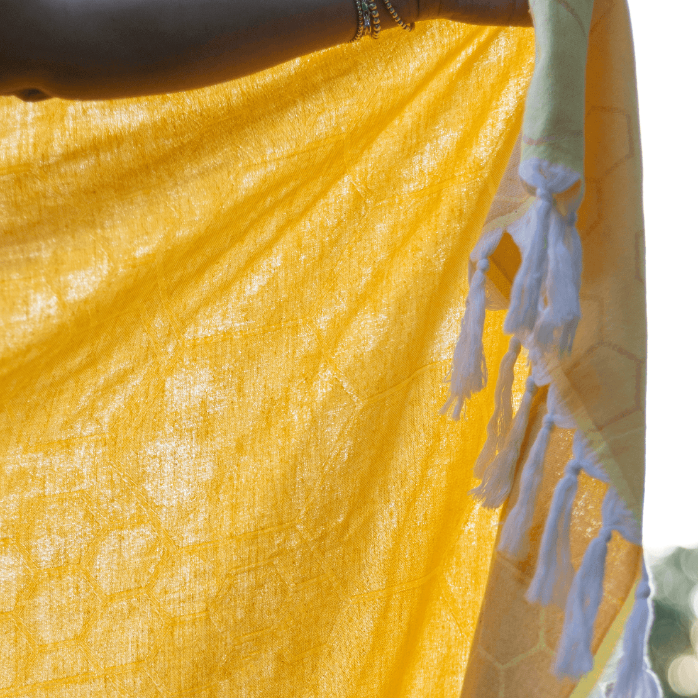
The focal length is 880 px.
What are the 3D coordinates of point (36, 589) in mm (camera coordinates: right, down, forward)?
(-298, 230, 845)

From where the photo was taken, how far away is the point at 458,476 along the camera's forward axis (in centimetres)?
93

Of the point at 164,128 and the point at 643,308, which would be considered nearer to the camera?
the point at 643,308

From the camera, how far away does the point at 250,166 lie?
94 centimetres

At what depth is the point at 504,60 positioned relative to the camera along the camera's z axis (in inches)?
37.8

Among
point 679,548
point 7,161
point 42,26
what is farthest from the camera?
point 679,548

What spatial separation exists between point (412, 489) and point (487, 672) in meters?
0.22

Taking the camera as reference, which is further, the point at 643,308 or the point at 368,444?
the point at 368,444

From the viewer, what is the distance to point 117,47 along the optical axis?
2.55ft

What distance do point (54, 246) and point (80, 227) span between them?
0.03 meters

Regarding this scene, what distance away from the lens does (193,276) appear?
3.03 feet

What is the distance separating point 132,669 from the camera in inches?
33.5

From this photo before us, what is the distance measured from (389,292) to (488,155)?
0.61 ft

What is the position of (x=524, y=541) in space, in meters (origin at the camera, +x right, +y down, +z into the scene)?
(0.14, 0.15, 0.70)

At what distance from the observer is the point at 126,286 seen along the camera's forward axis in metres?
0.89

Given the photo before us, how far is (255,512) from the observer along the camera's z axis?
90cm

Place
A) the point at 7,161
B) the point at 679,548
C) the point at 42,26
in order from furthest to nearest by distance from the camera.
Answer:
the point at 679,548 > the point at 7,161 > the point at 42,26

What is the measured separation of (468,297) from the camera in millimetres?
711

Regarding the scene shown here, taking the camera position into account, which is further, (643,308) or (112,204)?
(112,204)

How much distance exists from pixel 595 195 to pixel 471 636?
46 centimetres

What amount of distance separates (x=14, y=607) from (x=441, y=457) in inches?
17.5

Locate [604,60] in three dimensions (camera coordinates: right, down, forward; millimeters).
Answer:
(232, -262, 806)

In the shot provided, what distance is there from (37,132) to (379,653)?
2.08ft
